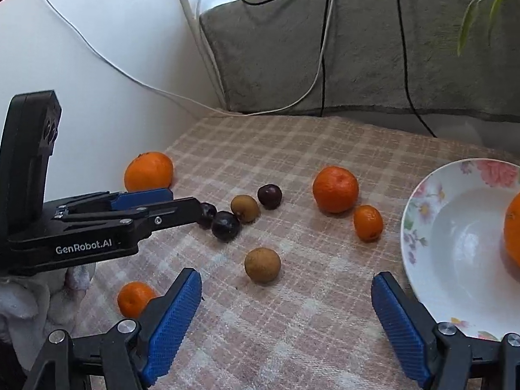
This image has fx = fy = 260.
- Say someone nudges the white floral plate at pixel [462, 273] straight toward the middle of the picture. Would it slide left or right?
= left
- To slide the white floral plate at pixel [462, 273] away from the centre of the photo, which side of it should you push on, right or left?
= left
